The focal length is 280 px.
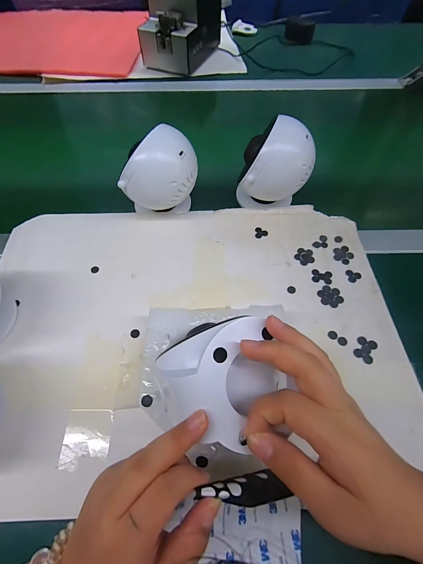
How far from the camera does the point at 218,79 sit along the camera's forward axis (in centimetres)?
65.3

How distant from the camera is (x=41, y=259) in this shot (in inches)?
14.50

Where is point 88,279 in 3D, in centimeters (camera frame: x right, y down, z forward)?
(-16.0, -0.4, 36.2)

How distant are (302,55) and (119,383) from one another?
32.44 inches

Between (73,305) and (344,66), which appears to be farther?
(344,66)

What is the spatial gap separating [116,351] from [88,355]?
0.031 meters

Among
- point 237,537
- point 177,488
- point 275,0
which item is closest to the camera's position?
point 177,488

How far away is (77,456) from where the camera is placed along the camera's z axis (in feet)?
0.888

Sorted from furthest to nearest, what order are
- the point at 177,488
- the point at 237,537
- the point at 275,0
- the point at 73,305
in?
the point at 275,0
the point at 73,305
the point at 237,537
the point at 177,488

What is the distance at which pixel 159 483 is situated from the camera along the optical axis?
166 mm

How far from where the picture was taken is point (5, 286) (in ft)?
1.143

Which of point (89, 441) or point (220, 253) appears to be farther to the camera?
point (220, 253)

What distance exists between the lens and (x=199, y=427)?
0.175 metres

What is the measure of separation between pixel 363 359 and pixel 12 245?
471 mm

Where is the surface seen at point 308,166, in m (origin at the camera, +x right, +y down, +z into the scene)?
(0.124, -0.148, 0.359)

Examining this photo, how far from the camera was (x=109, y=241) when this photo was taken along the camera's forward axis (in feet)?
1.266

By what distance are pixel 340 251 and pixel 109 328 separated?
31.9 centimetres

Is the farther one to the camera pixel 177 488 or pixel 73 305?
pixel 73 305

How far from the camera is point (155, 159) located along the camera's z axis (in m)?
0.324

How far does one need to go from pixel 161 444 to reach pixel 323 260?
1.011 feet

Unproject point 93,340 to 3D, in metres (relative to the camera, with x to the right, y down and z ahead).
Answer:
(-0.136, 0.067, 0.325)

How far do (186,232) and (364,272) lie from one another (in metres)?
0.242

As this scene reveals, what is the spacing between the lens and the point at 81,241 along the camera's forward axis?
38.2cm
